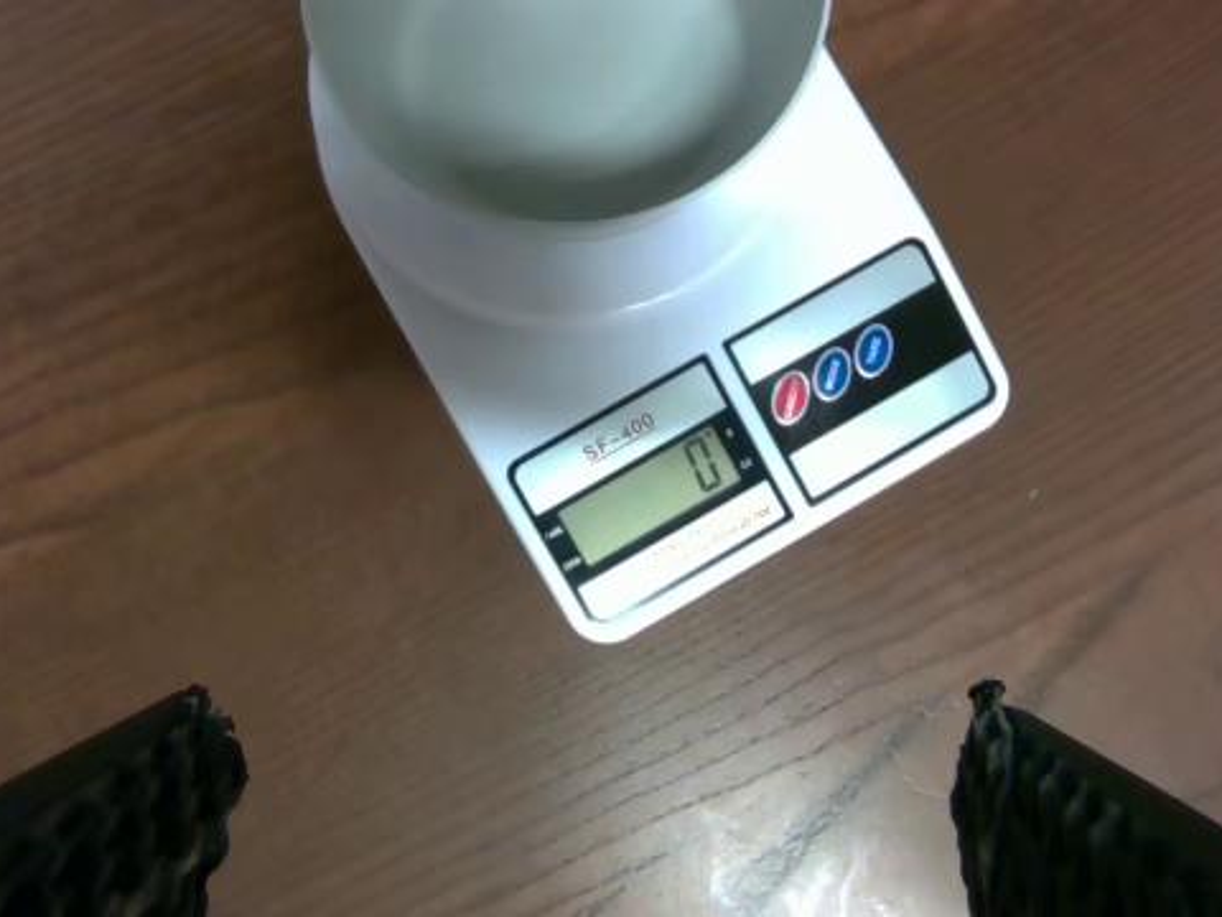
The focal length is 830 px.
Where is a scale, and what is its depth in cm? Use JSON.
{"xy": [709, 365], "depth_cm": 24.3}
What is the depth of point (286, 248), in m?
0.27
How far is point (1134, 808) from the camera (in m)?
0.07
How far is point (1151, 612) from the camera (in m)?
0.26
